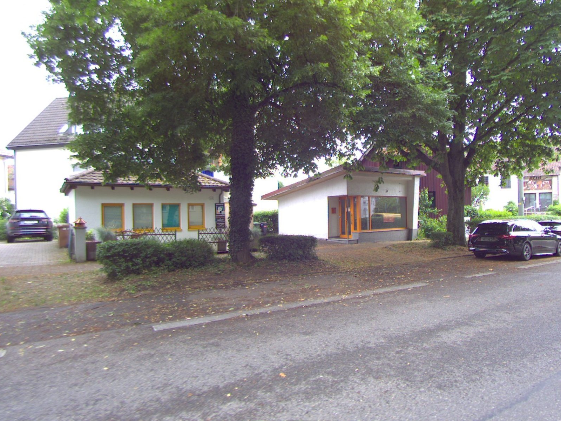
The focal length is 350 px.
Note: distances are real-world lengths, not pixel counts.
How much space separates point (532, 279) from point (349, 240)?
1066 centimetres

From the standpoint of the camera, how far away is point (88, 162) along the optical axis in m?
8.29

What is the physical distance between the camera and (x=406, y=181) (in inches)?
827

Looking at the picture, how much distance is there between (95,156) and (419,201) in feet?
66.2

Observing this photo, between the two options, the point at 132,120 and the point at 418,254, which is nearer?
the point at 132,120

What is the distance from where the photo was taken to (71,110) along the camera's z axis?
8.23 meters

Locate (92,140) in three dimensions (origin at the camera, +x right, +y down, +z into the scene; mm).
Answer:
(-4483, -1613, 8555)

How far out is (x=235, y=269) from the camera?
8581 millimetres

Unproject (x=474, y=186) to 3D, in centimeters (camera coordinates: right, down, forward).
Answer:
(1731, -204, 2986)

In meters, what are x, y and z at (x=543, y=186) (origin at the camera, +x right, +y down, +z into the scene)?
(41.32, -3.66, 51.84)

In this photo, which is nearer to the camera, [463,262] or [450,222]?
[463,262]

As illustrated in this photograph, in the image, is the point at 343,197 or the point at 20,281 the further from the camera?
the point at 343,197

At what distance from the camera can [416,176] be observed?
2083cm

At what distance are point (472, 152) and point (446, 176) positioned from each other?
7.32 ft

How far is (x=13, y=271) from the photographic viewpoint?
28.7 feet

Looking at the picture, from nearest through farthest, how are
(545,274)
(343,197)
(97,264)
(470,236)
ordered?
1. (545,274)
2. (97,264)
3. (470,236)
4. (343,197)

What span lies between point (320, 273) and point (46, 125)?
2819 cm

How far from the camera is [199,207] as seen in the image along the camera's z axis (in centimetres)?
1657

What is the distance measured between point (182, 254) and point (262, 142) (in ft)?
18.5

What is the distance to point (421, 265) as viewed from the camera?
9947 mm

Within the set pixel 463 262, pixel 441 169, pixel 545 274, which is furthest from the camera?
pixel 441 169

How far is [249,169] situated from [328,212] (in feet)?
36.3

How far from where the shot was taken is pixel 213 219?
55.0 feet
